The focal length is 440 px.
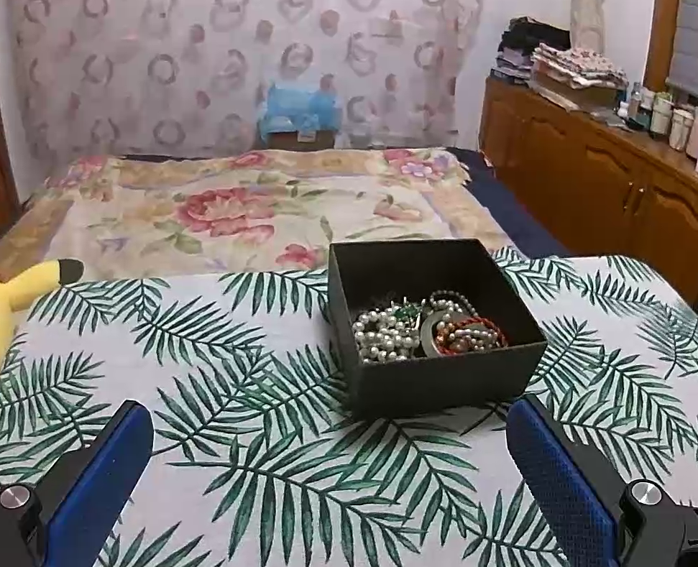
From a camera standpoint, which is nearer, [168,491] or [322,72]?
[168,491]

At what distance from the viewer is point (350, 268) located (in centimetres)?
35.1

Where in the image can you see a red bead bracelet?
(476, 335)

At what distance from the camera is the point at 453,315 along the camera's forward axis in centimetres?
33.7

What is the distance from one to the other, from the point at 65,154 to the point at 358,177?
61.57 inches

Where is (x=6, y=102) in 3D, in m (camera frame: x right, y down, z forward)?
(-1.703, -0.905, 1.575)

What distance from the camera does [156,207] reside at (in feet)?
3.703

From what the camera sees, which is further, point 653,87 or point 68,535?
point 653,87

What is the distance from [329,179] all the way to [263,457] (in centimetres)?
114.7

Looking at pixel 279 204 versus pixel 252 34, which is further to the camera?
pixel 252 34

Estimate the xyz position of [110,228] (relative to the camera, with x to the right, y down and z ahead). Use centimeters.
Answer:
(-60.6, -13.8, 100.4)

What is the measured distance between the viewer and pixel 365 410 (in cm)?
27.3

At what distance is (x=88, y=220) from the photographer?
3.276 ft

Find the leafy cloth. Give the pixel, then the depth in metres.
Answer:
[260,508], 0.225 metres

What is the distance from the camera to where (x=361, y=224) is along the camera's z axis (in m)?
1.101

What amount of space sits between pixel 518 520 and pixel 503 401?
95 mm

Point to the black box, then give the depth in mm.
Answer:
[436, 325], 330 mm

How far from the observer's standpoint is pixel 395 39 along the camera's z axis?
74.45 inches

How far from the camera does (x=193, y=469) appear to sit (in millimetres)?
239

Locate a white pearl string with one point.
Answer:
[382, 337]
